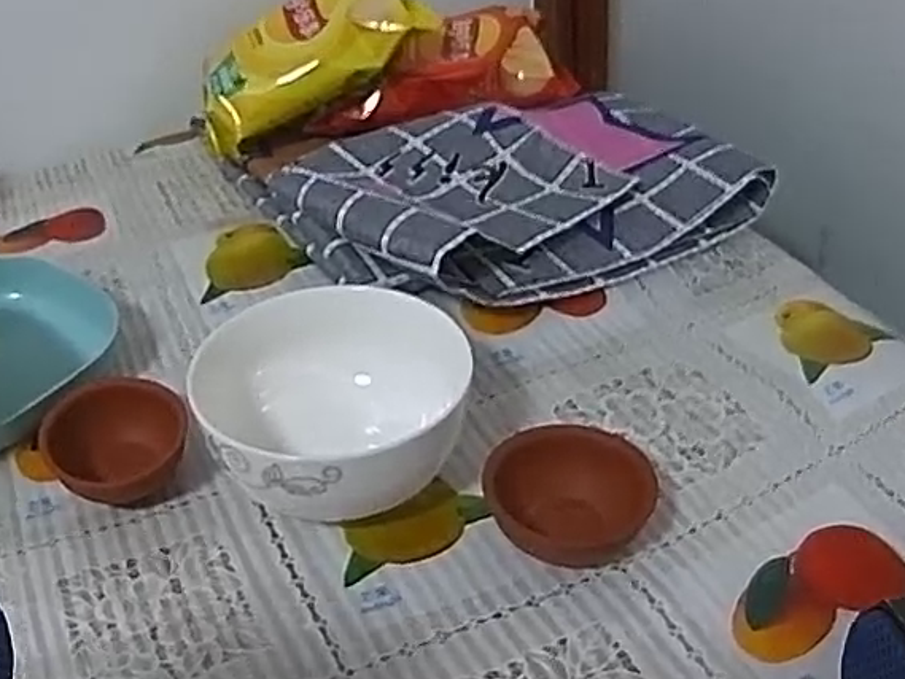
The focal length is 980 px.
How wide is the white bowl at (325, 401), for grasping purposes? Answer in centimeters.
11.8 centimetres
Please compute the straight-line distance between the teal plate at (51, 322) and the brown clay bowl at (571, 495). Answer in centimeters.
31.3 centimetres
